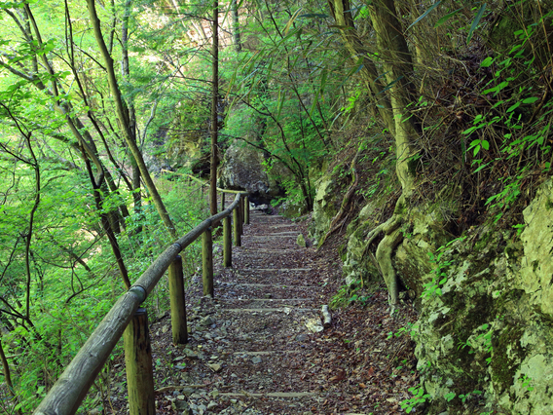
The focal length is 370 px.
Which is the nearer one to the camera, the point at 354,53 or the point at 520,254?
the point at 520,254

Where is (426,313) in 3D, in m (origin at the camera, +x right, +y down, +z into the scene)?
(1.17, 0.82, 2.83)

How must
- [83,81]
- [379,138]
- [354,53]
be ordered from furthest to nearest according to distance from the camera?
[83,81] → [379,138] → [354,53]

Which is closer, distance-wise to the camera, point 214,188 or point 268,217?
point 214,188

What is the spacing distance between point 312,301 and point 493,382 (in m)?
3.09

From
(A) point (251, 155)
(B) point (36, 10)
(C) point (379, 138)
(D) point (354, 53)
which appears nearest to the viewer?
(D) point (354, 53)

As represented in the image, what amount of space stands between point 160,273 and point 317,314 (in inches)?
90.7

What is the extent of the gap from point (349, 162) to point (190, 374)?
518 centimetres

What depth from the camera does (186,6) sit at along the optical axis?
18.0 ft

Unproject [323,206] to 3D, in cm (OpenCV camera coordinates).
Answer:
(100, -3, 770)

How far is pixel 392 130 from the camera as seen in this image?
3.99m

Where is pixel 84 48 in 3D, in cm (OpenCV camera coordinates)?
(-560, -464, 1091)

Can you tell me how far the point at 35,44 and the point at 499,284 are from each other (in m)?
5.48

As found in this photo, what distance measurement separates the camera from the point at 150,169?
1786cm

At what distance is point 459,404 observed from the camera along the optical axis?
2322 millimetres

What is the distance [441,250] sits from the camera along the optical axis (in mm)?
3031

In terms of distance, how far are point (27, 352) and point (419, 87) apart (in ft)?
18.4

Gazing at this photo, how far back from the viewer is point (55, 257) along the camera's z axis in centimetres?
724

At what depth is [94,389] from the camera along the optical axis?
11.5ft

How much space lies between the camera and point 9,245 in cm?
614

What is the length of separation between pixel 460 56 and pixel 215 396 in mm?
3434

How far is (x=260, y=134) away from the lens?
508 inches

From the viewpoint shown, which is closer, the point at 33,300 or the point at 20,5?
the point at 20,5
